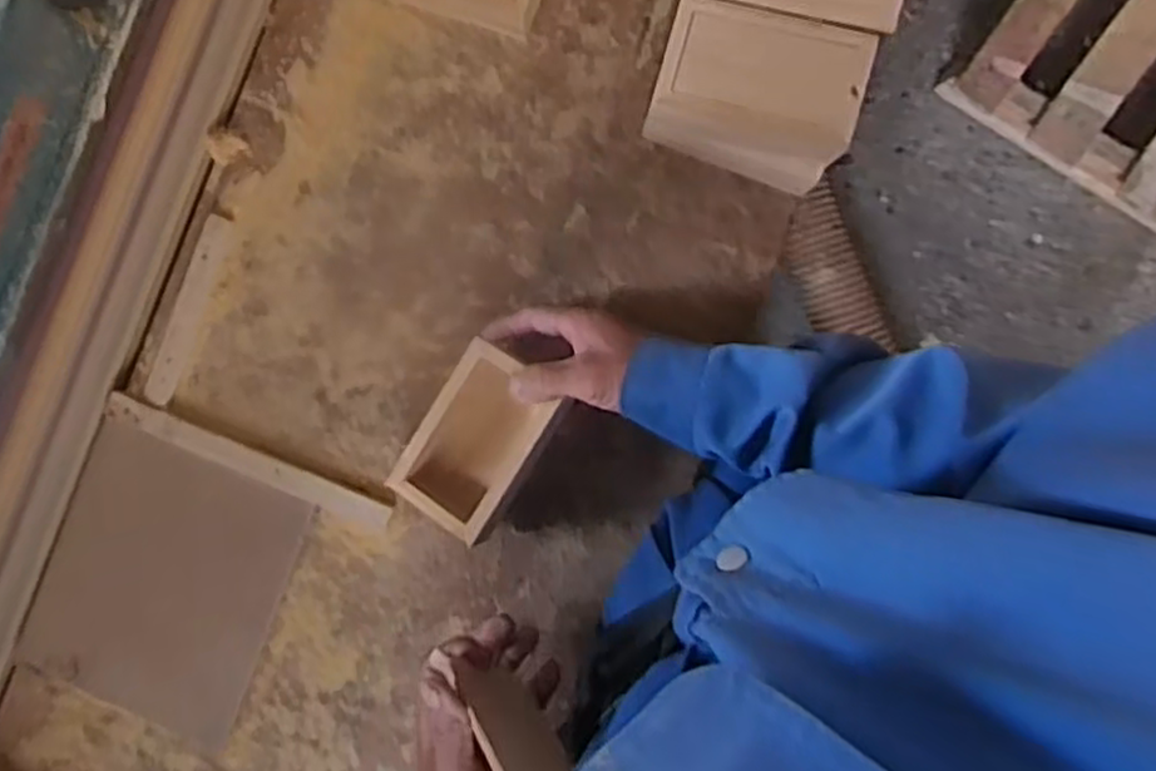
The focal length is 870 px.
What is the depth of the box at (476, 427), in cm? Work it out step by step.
Edges: (556, 337), (438, 525)
True span ≈ 16.2 cm
Span in the image = √((556 - 438)² + (525 - 337)²) = 222 px
Depth = focal length · true span / span in the image = 870 · 16.2 / 222 = 63.5 cm
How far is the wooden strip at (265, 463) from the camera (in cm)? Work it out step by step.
Edges: (109, 399), (388, 524)
True span ≈ 24.2 cm
Span in the image = √((388 - 109)² + (524 - 399)²) = 306 px
Depth = focal length · true span / span in the image = 870 · 24.2 / 306 = 68.8 cm
